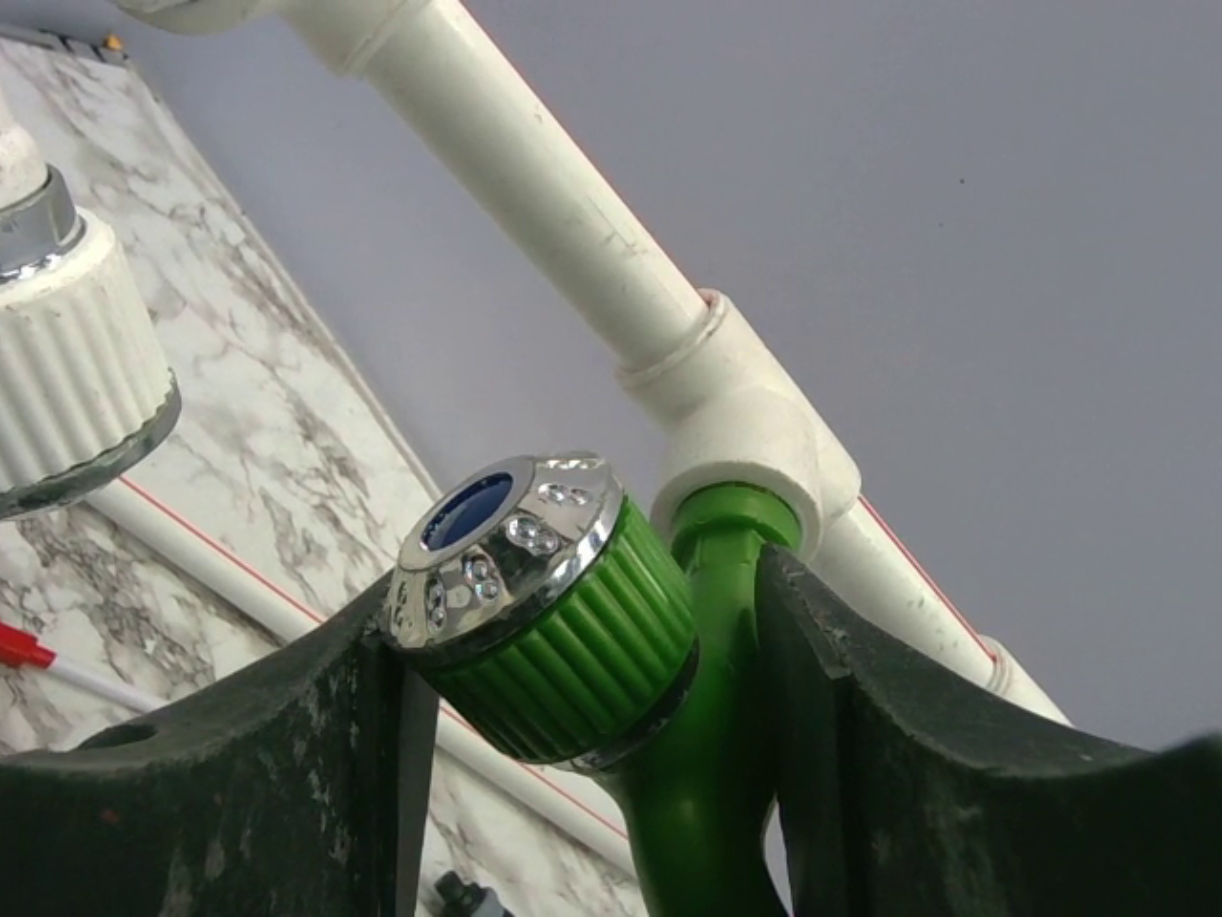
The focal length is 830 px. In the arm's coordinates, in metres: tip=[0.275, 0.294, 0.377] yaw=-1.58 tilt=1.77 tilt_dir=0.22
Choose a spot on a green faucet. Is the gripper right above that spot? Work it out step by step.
Green faucet: at (583, 633)
Where the gripper would land: below the picture
Error right in the picture ≈ -0.016 m
Error up in the picture ≈ -0.038 m (measured parallel to the ground, though from here the point appears above the landing spot)
Picture right, in the arm's axes = (cos(yaw), sin(yaw)) = (cos(-1.58), sin(-1.58)) = (-0.009, -1.000)
Picture up, in the arm's axes = (-sin(yaw), cos(yaw)) = (1.000, -0.009)
Move = error right × picture right + error up × picture up = -0.016 × (-0.009, -1.000) + (-0.038) × (1.000, -0.009) = (-0.038, 0.016) m
Goal = tip + move = (0.275, 0.294) + (-0.038, 0.016) = (0.237, 0.310) m
Distance to move = √((-0.038)² + 0.016²) = 0.041 m
Lined up (within 0.02 m)? 0.041 ≥ 0.02, so no
